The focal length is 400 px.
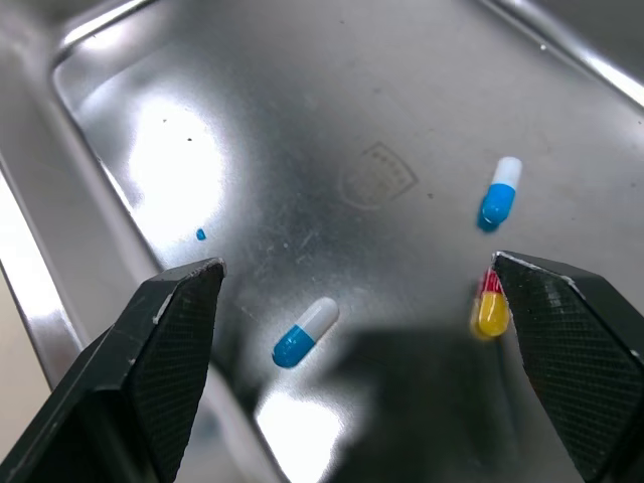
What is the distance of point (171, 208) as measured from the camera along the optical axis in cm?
12.6

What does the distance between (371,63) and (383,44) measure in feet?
0.035

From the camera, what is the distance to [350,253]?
117mm

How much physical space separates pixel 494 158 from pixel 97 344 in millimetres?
119

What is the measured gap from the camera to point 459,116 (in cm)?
13.3

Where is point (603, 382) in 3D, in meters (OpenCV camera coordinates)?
(0.046, 0.023, 0.063)

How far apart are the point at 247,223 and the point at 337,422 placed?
0.206 ft

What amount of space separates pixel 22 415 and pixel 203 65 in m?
0.127

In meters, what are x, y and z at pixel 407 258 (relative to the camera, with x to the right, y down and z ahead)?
(0.024, 0.004, 0.115)

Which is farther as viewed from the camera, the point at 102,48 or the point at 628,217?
the point at 102,48

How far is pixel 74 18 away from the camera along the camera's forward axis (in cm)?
16.2

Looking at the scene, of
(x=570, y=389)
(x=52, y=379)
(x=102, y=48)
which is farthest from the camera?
(x=102, y=48)

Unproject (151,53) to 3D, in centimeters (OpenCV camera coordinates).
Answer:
(-6.9, -7.6, 15.6)

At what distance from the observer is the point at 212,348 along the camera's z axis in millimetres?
108

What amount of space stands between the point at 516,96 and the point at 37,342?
0.165 metres

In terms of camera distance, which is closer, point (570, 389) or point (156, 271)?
point (570, 389)

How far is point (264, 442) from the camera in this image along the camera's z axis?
0.318ft

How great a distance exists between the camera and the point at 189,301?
0.257ft

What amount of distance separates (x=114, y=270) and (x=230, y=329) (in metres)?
0.038

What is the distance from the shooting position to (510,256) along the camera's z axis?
9.5 centimetres

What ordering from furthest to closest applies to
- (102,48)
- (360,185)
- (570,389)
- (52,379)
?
(102,48), (360,185), (52,379), (570,389)

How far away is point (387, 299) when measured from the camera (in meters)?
0.111

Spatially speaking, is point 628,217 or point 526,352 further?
point 628,217
